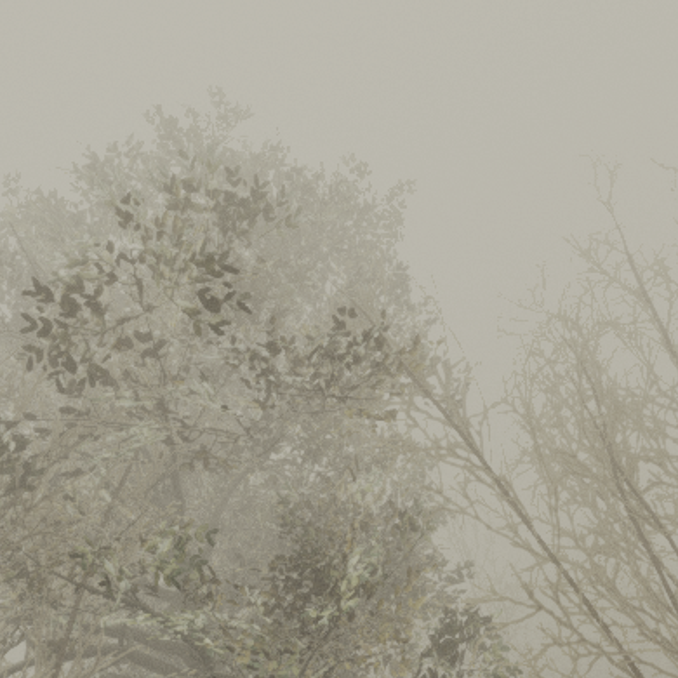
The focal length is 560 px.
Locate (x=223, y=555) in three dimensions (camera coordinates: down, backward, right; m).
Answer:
(5.20, -12.82, -2.70)

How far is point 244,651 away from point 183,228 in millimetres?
5629

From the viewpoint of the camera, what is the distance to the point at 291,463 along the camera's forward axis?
38.3 feet

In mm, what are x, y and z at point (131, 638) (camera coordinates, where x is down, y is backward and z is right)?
(5481, -9751, -3730)

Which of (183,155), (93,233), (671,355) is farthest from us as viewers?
(93,233)

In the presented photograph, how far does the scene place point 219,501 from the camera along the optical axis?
11917 millimetres

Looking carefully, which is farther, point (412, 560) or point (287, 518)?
point (412, 560)

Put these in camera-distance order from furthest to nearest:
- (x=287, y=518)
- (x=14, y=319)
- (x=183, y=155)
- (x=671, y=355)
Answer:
(x=14, y=319), (x=671, y=355), (x=287, y=518), (x=183, y=155)

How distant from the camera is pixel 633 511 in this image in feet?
27.3

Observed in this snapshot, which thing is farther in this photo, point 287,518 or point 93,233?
point 93,233

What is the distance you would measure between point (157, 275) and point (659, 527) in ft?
26.7

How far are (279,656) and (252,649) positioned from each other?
38cm

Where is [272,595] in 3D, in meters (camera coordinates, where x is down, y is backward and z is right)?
(3.82, -7.89, -0.97)

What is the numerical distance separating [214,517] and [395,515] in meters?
4.37

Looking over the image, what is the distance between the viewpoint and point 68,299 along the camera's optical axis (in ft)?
19.5

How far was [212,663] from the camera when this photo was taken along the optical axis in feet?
27.5

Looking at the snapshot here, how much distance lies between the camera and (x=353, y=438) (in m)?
14.6

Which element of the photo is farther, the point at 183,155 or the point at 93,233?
the point at 93,233

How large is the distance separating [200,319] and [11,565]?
452cm

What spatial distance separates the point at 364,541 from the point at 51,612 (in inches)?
256

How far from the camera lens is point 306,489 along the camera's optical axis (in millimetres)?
11730

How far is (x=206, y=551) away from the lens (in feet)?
36.7
